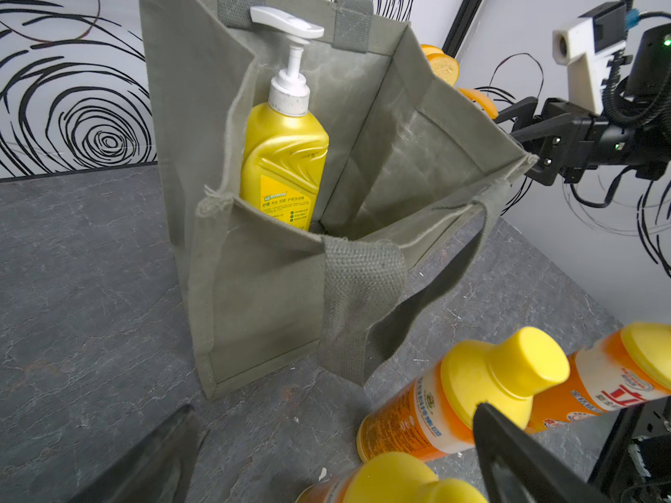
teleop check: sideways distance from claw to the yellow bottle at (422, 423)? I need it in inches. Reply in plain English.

Seen from the wrist camera, the yellow bottle at (422, 423) is offset from the fingertips by 2.4 inches to the right.

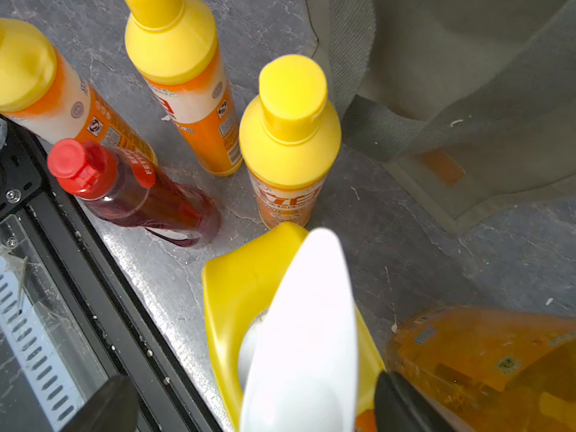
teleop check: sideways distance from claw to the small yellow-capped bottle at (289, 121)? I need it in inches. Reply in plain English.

Seen from the wrist camera, the small yellow-capped bottle at (289, 121) is offset from the fingertips by 0.5 inches to the right.

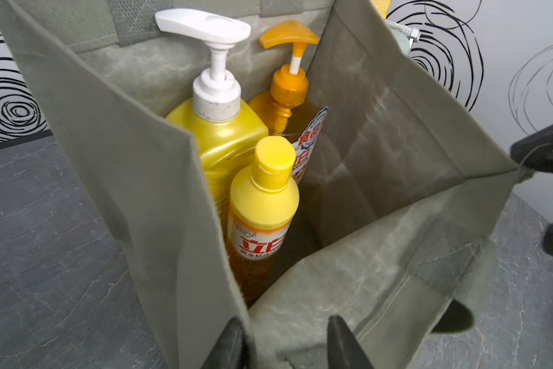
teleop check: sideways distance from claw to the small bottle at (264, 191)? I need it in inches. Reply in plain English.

Seen from the wrist camera, the small bottle at (264, 191) is offset from the fingertips by 0.6 inches to the left.

